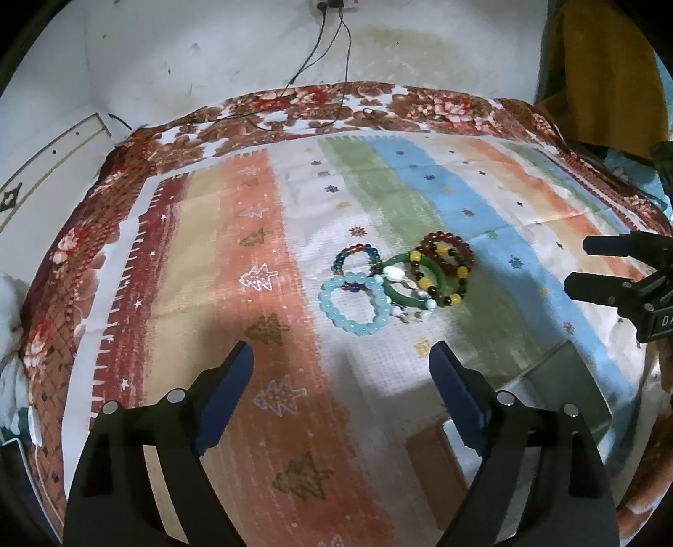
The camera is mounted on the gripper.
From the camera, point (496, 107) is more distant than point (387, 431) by 24.0in.
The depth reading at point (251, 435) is 6.4in.
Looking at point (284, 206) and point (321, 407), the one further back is point (284, 206).
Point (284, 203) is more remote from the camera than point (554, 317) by 5.5in.
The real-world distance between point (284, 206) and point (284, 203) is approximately 0.3in.
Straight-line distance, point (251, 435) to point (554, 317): 13.6in.
